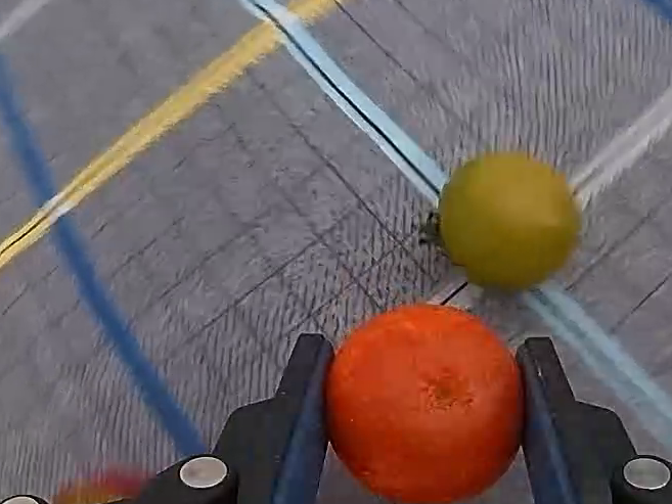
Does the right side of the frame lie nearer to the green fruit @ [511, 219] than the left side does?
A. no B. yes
B
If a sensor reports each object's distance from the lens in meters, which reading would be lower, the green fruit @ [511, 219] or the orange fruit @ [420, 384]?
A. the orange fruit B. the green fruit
A
